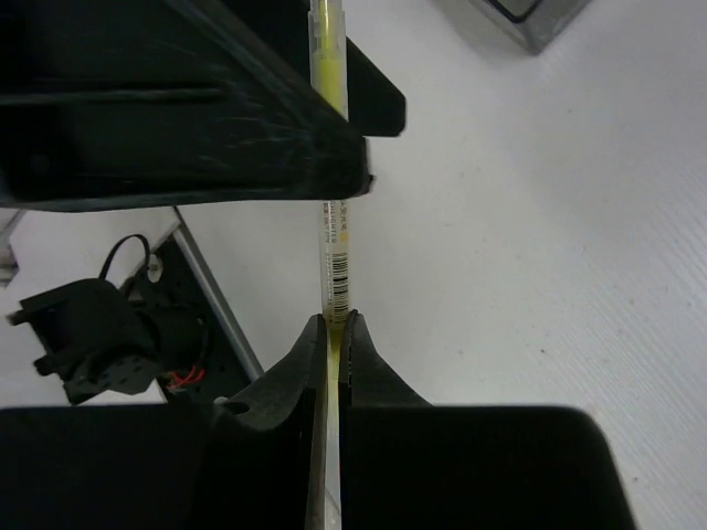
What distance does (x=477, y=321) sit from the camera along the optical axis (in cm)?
31.5

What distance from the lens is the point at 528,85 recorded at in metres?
0.301

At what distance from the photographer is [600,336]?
28.0cm

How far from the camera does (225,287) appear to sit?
424 millimetres

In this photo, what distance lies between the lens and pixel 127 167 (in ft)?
0.340

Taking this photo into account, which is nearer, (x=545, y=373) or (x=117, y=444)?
(x=117, y=444)

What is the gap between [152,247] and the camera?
0.467 metres

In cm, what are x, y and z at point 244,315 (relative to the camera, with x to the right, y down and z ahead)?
(-10.5, 4.5, 41.3)

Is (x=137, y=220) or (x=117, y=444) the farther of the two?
(x=137, y=220)

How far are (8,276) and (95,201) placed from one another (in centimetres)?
64.3

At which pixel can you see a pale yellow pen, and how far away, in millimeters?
[334,237], 125 millimeters

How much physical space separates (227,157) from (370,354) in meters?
0.056

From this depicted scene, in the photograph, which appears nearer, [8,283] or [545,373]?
[545,373]

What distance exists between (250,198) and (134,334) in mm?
270

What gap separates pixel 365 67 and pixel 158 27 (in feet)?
0.249

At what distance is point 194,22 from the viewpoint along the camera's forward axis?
0.085 meters

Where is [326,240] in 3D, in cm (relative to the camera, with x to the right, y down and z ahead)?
(-0.8, -0.8, 12.6)

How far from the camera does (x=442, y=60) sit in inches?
12.94
